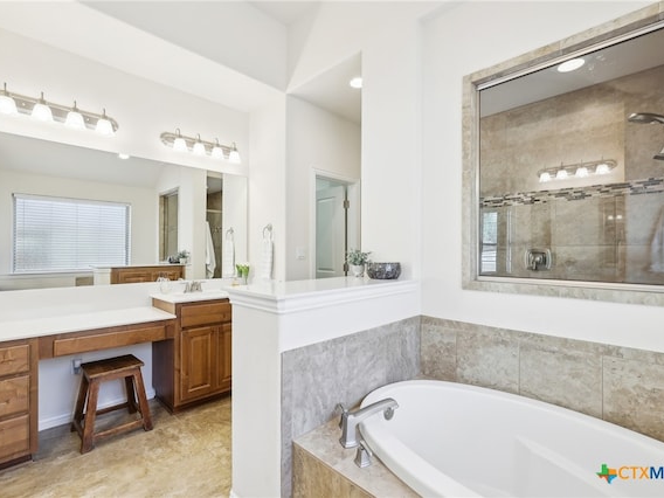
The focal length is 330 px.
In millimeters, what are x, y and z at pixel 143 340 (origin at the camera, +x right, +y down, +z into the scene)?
(-1376, 666, 2347)

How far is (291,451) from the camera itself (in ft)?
4.61

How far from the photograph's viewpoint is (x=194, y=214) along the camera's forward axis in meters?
3.10

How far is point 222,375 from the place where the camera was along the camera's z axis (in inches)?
110

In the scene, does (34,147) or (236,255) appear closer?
(34,147)

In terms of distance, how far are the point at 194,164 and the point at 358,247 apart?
1.93 m

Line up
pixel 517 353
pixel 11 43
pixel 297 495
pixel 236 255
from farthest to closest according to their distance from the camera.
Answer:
pixel 236 255 → pixel 11 43 → pixel 517 353 → pixel 297 495

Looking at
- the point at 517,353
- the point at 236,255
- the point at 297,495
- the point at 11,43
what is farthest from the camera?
the point at 236,255

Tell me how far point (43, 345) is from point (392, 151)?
8.14 feet

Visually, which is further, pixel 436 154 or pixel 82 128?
pixel 82 128

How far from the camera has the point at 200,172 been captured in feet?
10.3

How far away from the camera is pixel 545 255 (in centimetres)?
199

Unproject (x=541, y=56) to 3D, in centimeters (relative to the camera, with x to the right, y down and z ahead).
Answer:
(109, -100, 173)

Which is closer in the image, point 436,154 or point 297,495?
point 297,495

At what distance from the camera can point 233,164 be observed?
3394 mm

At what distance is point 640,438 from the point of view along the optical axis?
1.32 metres

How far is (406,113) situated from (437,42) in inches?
18.6

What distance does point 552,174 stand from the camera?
210 cm

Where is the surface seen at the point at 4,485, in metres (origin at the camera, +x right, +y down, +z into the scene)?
(-1.81, 1.30, 1.75)

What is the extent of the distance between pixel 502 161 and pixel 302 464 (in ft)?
6.50

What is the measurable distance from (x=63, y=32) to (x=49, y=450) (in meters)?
2.78

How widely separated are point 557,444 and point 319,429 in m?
1.05

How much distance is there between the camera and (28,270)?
88.4 inches
